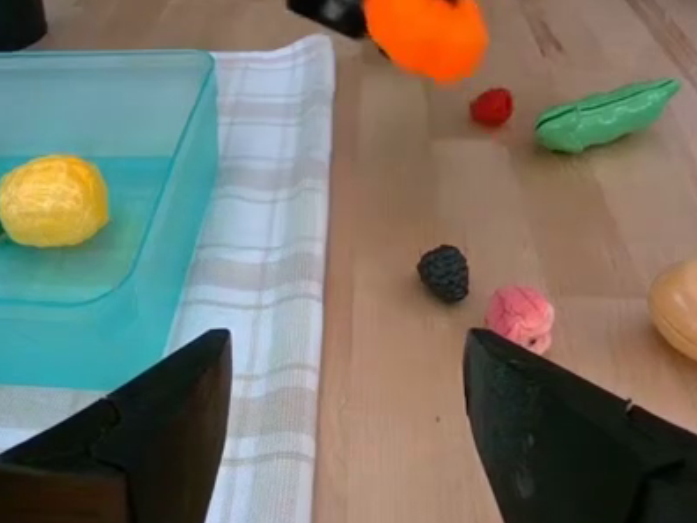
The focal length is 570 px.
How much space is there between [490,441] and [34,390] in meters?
0.213

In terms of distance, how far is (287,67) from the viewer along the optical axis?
423 millimetres

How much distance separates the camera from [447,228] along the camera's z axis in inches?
12.39

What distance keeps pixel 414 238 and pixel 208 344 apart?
8.75 inches

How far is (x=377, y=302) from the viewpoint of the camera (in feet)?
0.909

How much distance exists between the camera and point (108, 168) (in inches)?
13.47

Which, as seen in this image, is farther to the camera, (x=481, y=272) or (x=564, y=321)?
(x=481, y=272)

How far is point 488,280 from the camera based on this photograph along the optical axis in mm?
288

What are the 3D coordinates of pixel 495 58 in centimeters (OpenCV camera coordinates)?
(11.2, -15.6, 45.0)

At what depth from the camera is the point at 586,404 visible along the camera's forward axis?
3.03 inches

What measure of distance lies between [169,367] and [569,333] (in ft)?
0.728

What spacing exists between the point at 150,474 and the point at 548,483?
0.052m

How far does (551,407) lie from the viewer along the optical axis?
0.077 meters

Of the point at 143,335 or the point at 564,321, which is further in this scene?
the point at 564,321

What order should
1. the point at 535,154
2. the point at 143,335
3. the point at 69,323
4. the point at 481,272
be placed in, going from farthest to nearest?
the point at 535,154 > the point at 481,272 > the point at 143,335 > the point at 69,323

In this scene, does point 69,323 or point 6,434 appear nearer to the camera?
point 69,323

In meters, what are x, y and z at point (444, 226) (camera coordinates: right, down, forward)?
(0.051, -0.019, 0.316)

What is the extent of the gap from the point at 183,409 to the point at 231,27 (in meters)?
0.480

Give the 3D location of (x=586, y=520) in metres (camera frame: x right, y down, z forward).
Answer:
(0.028, 0.031, 0.071)

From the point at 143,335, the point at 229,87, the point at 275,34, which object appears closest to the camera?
the point at 143,335

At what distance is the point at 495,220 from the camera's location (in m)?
0.320

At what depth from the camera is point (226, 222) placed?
1.008 ft
